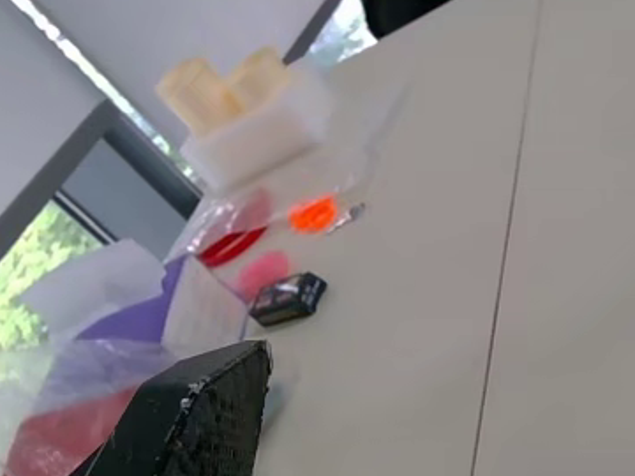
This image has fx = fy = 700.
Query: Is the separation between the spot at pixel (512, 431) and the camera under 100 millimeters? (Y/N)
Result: N
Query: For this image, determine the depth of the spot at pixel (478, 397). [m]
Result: 0.281 meters
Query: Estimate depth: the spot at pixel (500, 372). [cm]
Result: 28.4 centimeters
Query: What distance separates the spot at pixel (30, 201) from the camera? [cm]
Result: 83.4 centimeters
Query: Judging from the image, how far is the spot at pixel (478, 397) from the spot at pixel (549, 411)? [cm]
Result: 3.5 centimeters
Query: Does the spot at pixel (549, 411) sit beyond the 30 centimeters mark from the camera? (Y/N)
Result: N
